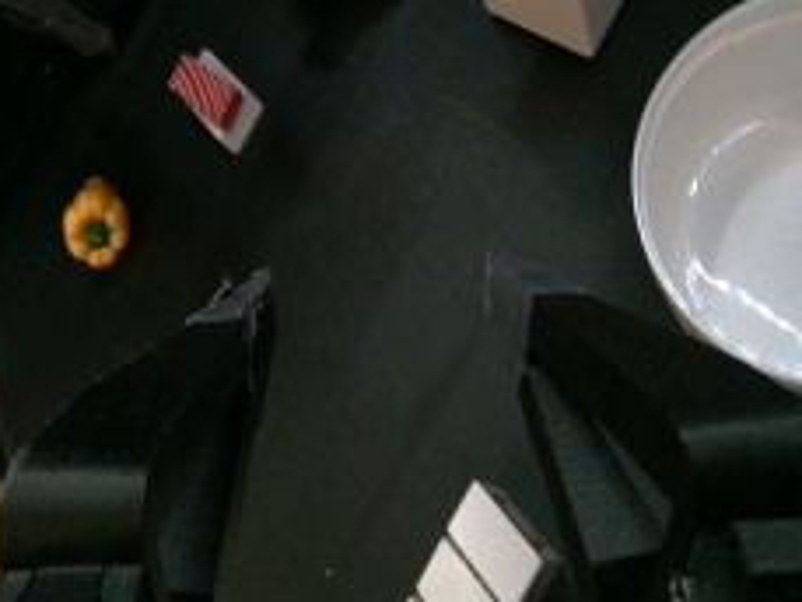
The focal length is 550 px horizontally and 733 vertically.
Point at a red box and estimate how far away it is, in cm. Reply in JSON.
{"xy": [215, 99], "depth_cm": 41.8}
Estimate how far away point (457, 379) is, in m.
0.289
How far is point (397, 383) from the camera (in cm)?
30.5
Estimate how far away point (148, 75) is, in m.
0.546
